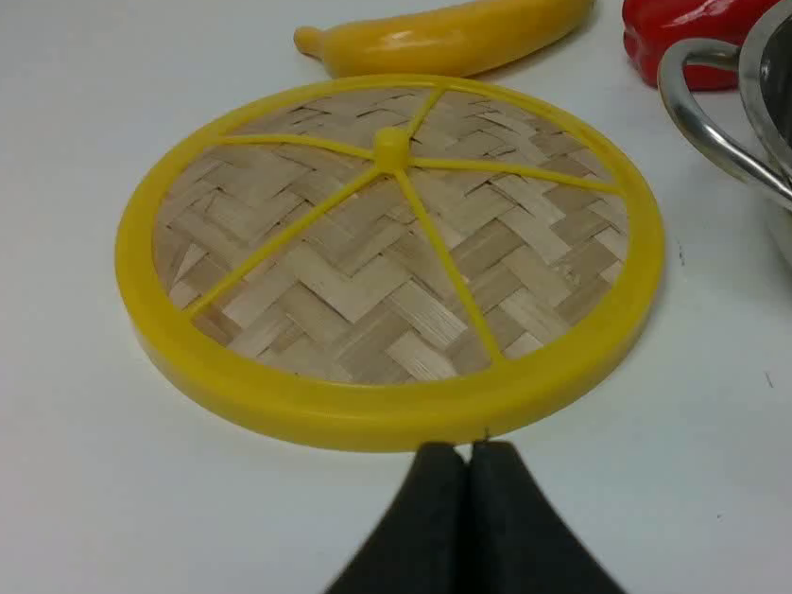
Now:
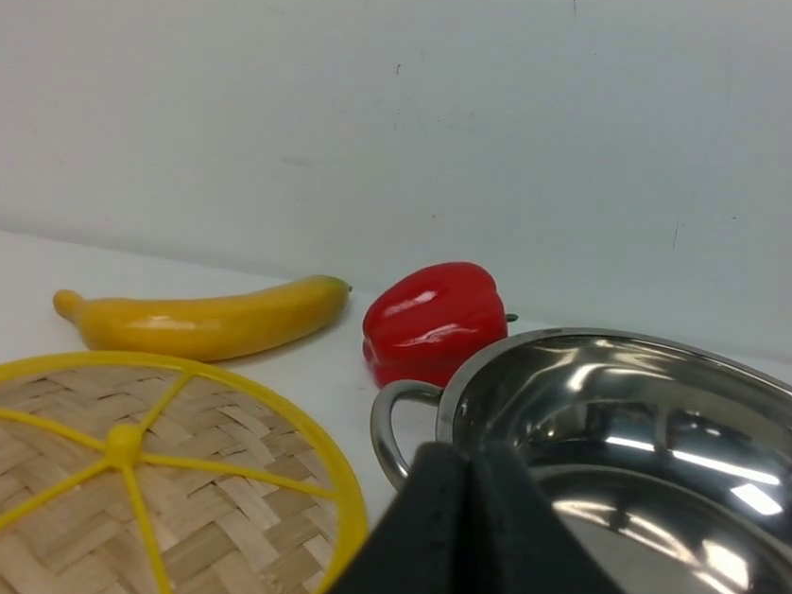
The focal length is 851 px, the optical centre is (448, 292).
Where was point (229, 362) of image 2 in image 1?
[479, 77]
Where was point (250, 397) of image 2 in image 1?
[509, 104]
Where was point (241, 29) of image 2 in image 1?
out of view
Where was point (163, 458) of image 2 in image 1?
[433, 161]
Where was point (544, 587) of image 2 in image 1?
on the gripper
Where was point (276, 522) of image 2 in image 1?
[561, 217]
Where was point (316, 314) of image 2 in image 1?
[565, 14]
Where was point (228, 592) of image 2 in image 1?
[523, 284]
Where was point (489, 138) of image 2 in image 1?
out of view
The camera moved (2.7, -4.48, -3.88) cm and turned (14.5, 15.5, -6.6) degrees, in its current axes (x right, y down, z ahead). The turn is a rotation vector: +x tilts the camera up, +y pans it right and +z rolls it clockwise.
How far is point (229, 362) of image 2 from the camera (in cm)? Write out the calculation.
In image 1: (479, 77)
Lens distortion: small
Corrected for the turn = (479, 77) rotated by (-14.5, -15.5, 6.6) degrees = (259, 287)
Parallax in y = 287 - 362 = -75 px
Pixels from centre = 287 - 292 = -5 px
Depth = (focal length × move down - pixels from centre × move ahead) / parallax = (851 × (-4.48) - (-5) × (-3.88)) / (-75) = (-3812.48 - 19.4) / (-75) = -3831.88 / (-75) = 51.1 cm
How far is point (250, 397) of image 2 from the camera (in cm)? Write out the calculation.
In image 1: (509, 104)
Lens distortion: small
Corrected for the turn = (509, 104) rotated by (-14.5, -15.5, 6.6) degrees = (286, 317)
Parallax in y = 317 - 397 = -80 px
Pixels from centre = 317 - 292 = 25 px
Depth = (focal length × move down - pixels from centre × move ahead) / parallax = (851 × (-4.48) - 25 × (-3.88)) / (-80) = (-3812.48 - (-97)) / (-80) = -3715.48 / (-80) = 46.4 cm
